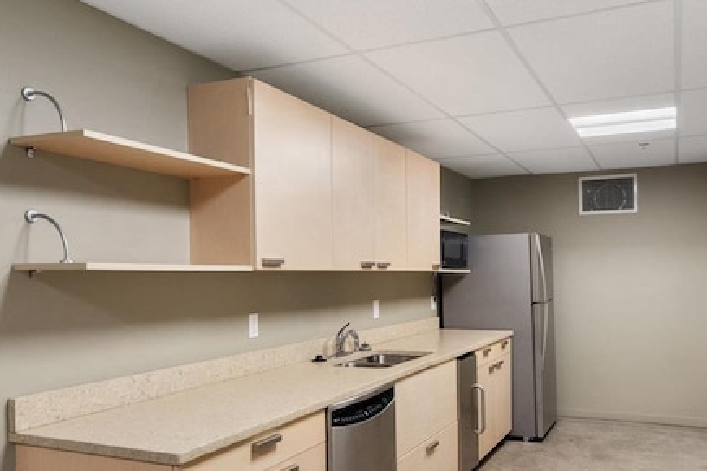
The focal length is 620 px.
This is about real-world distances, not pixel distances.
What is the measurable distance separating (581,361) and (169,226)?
4.36m

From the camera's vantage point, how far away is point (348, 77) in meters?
3.01

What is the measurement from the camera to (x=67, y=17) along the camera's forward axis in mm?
2197

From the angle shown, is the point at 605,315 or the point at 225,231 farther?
the point at 605,315

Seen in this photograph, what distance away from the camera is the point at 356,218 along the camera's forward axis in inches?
131

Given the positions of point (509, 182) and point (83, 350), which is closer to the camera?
point (83, 350)

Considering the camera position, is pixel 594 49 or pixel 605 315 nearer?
pixel 594 49

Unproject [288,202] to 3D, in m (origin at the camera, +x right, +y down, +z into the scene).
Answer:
(-0.28, -0.14, 2.75)

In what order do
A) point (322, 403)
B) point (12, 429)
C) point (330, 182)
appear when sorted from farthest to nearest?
1. point (330, 182)
2. point (322, 403)
3. point (12, 429)

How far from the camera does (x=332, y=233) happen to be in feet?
10.1

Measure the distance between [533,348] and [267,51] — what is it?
3.30 m

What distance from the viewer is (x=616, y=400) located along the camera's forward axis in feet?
18.0

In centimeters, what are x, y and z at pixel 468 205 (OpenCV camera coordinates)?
(113, -29, 605)

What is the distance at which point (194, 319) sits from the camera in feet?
8.65

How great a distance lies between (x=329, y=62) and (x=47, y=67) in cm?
114

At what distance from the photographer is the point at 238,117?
257 cm

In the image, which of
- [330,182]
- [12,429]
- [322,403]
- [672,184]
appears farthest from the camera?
[672,184]

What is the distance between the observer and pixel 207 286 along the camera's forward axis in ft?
8.91

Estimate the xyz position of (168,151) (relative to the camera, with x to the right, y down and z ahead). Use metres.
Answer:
(-0.62, -0.28, 2.16)

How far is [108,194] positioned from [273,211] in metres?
0.65

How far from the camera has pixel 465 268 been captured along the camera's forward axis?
200 inches

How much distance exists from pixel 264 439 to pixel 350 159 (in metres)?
1.69

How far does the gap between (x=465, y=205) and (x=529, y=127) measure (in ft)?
6.67
